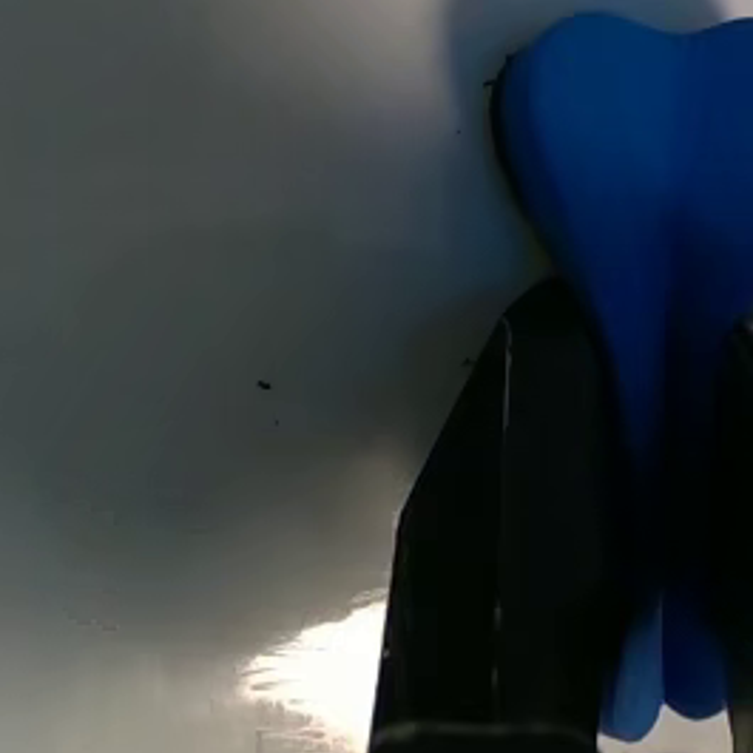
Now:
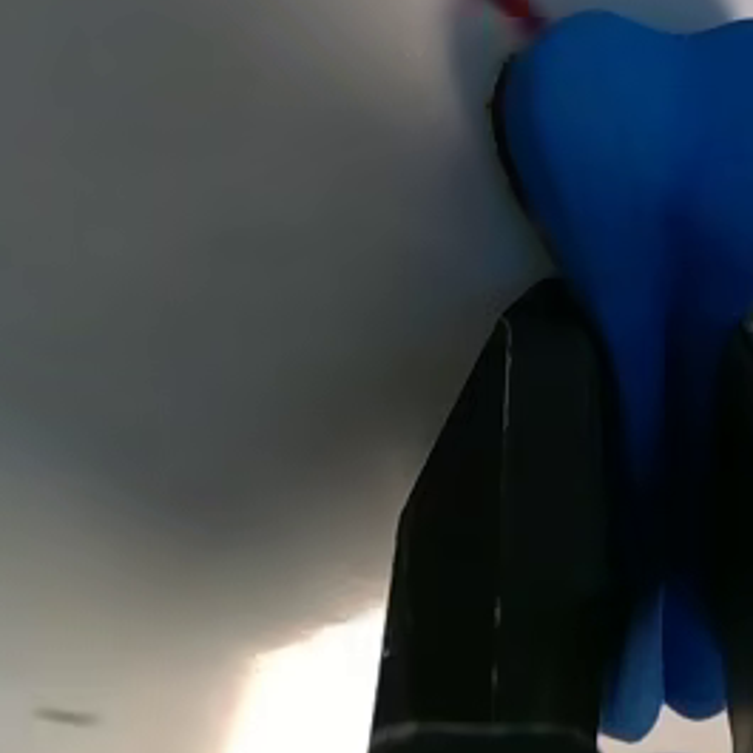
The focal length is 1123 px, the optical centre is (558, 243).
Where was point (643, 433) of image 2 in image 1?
moved
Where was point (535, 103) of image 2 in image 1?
moved
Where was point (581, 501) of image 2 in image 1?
on the gripper
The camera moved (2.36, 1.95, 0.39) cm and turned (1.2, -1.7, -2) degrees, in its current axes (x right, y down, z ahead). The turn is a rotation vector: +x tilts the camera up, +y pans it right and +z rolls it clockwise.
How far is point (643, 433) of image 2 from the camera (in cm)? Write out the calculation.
Match in image 1: it moved, so can't triangulate
Estimated depth: about 10.9 cm
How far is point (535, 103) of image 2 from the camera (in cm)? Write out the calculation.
Match in image 1: it moved, so can't triangulate
Estimated depth: about 10.9 cm
